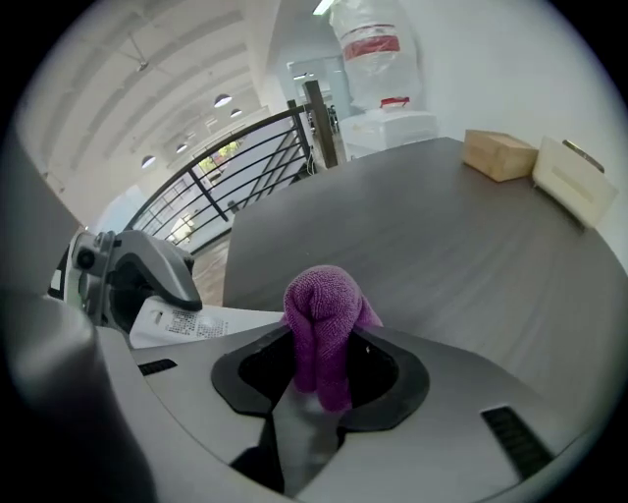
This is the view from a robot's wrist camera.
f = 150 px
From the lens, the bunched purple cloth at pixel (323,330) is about 78 mm away.
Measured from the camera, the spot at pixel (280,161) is 2363 mm away.
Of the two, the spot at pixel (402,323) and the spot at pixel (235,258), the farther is the spot at pixel (235,258).
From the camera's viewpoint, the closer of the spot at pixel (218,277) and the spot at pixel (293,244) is the spot at pixel (293,244).
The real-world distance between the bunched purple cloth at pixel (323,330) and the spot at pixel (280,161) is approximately 2875 mm.
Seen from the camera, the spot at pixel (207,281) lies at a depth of 1484 mm.
